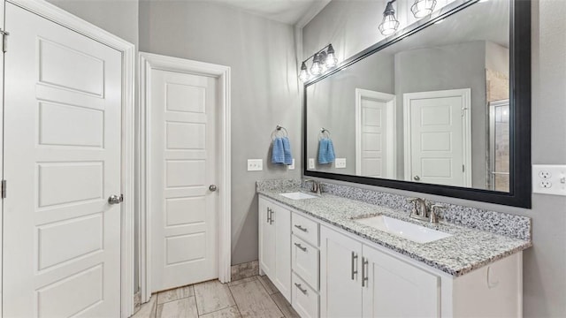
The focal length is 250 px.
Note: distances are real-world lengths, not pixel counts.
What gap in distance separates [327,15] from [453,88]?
1.50 metres

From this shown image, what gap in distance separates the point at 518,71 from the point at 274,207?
1727 millimetres

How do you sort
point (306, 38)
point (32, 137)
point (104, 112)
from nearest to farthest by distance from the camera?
point (32, 137)
point (104, 112)
point (306, 38)

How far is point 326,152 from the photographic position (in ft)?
7.81

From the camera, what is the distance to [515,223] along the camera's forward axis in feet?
3.48

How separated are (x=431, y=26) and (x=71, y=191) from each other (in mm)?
2388

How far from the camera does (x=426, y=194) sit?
1.46 m

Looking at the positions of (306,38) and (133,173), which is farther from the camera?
(306,38)

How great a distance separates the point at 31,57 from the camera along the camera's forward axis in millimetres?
1328

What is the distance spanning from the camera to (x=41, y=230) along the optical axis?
1.38 metres

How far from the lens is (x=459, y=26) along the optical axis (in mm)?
1281

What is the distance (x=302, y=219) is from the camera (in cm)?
170

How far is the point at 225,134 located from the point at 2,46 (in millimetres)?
1436

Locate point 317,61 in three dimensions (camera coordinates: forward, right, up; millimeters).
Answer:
(2344, 334, 933)

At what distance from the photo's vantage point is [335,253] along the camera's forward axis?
1383 mm

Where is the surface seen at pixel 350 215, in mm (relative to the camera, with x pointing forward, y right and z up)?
(1490, 411, -346)

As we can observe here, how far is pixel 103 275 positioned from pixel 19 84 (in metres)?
1.28

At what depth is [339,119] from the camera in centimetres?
224

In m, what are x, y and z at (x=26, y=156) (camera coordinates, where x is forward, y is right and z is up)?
(1.32, -1.37, 0.01)

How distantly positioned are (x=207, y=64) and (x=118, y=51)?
71cm

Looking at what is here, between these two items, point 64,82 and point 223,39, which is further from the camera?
point 223,39

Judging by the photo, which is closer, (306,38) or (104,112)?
(104,112)

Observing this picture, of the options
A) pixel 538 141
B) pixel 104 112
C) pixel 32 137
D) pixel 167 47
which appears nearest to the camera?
pixel 538 141
